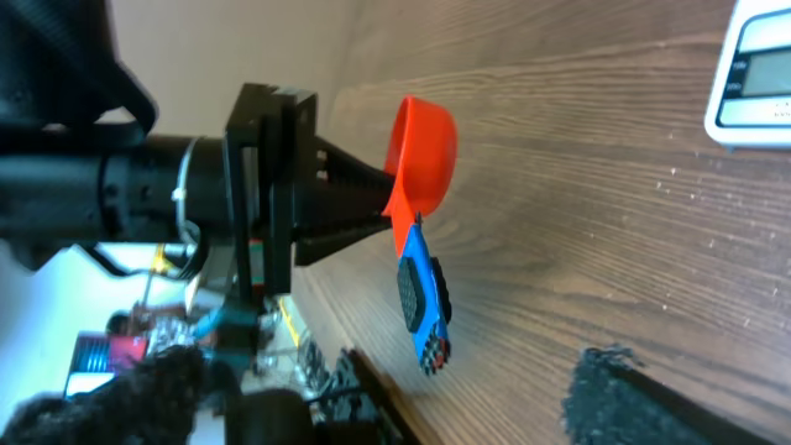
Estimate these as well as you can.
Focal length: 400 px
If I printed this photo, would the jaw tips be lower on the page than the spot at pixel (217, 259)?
yes

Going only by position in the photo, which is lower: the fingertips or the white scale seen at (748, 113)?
the fingertips

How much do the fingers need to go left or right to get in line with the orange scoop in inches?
right: 0.5

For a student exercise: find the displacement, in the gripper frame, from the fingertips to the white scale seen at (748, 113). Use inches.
right: 6.9, up: 1.5 and forward: 5.2

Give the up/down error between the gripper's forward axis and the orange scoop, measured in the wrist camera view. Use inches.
up: 0.8

